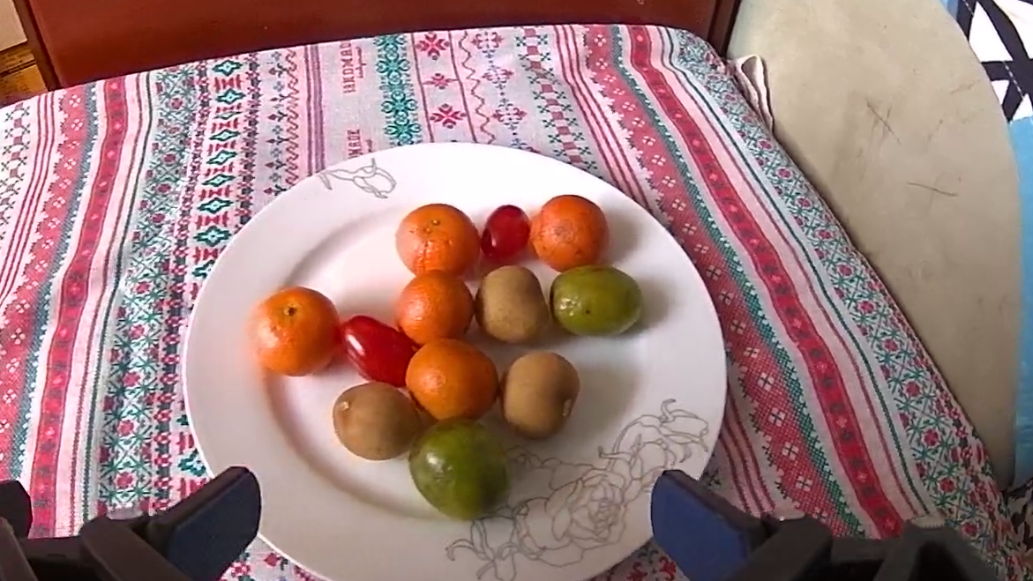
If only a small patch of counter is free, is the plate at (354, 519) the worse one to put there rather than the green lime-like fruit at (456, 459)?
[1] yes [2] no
1
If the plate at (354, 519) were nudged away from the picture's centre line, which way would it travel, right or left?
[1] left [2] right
1
